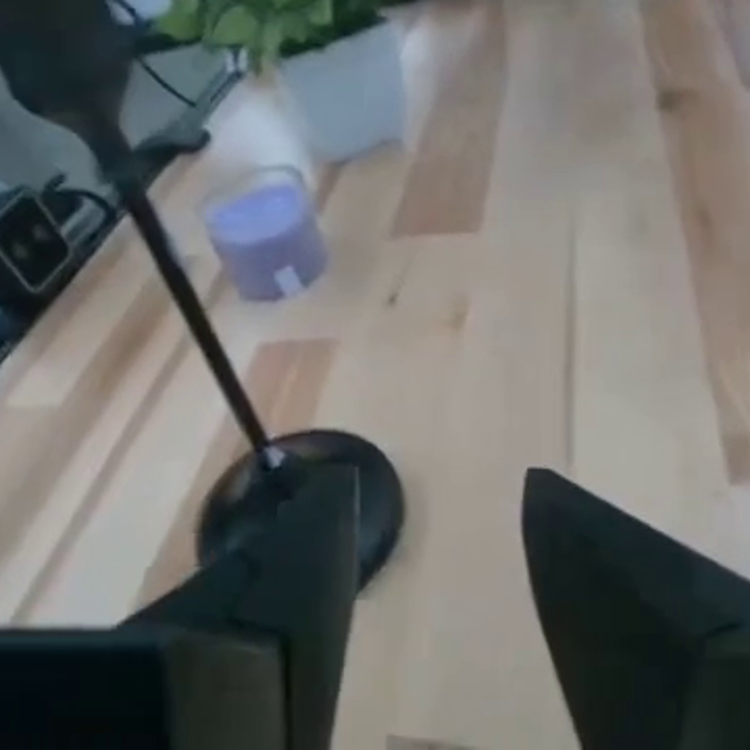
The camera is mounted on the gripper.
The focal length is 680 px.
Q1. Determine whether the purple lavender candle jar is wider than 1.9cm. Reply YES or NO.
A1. YES.

